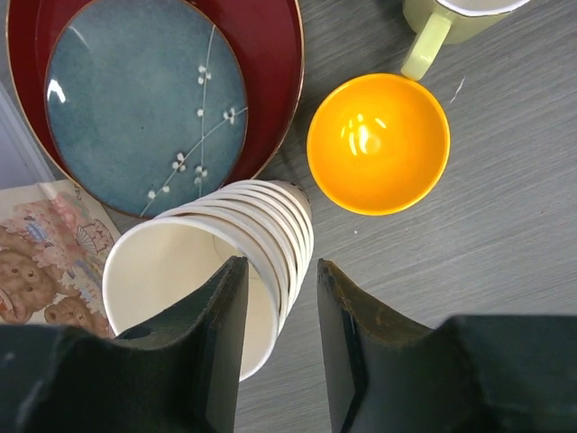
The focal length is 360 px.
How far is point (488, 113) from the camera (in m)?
0.313
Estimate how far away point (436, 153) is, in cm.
28.1
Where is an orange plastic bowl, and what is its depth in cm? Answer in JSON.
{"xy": [380, 139], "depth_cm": 31.2}
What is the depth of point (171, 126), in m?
0.354
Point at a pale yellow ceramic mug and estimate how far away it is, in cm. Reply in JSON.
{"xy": [439, 22], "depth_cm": 21.8}
